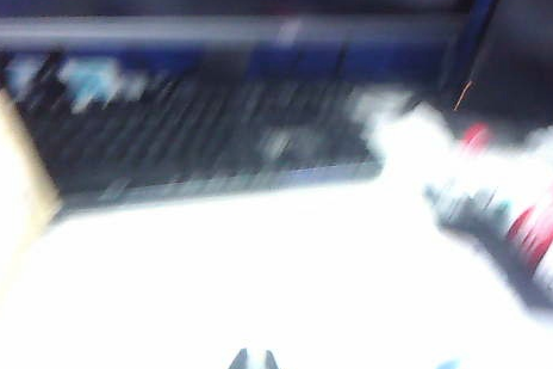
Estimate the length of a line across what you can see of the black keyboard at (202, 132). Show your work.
Physical size ≈ 33.5 cm
Endpoints: (38, 149), (350, 117)
Apparent size = √((350 - 38)² + (149 - 117)²) = 314 px
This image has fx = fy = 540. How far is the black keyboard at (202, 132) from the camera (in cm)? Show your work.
Depth = focal length · physical size / apparent size = 540 · 33.5 / 314 = 57.6 cm
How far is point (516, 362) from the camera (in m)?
0.47
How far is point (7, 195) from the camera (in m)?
0.40
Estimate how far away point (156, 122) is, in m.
0.55
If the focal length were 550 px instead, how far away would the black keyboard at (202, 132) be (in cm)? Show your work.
Depth = focal length · physical size / apparent size = 550 · 33.5 / 314 = 58.7 cm
